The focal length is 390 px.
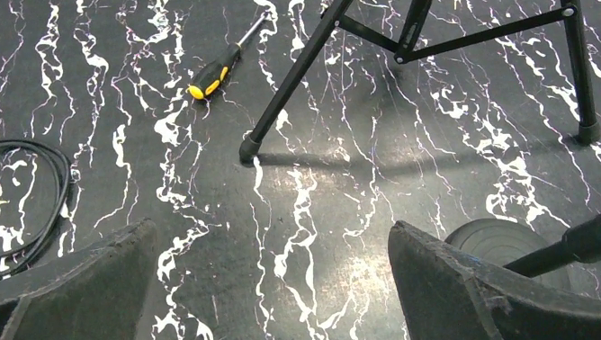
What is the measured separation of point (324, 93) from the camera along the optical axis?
1.461 feet

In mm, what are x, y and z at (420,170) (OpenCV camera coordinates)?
(122, 1, 404)

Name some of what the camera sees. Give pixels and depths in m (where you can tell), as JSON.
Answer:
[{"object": "coiled black cable", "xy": [64, 176]}, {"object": "yellow-handled screwdriver", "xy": [219, 68], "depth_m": 0.432}]

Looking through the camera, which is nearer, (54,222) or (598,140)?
(54,222)

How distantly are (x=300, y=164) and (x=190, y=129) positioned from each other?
0.417ft

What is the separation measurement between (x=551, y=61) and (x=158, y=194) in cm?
47.2

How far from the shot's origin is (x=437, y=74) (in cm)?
46.1

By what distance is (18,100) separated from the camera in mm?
432

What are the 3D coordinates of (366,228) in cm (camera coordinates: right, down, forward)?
(6.3, 5.6, 37.4)

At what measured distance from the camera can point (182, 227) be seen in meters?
0.370

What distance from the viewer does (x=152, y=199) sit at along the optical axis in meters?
0.382

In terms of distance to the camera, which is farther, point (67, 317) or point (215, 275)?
point (215, 275)

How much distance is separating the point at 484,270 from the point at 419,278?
0.083 ft

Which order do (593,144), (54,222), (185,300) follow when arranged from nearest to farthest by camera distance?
(185,300) → (54,222) → (593,144)

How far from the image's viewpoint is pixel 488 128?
1.409 feet

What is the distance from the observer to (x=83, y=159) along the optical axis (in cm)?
39.9

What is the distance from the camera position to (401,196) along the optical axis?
391mm
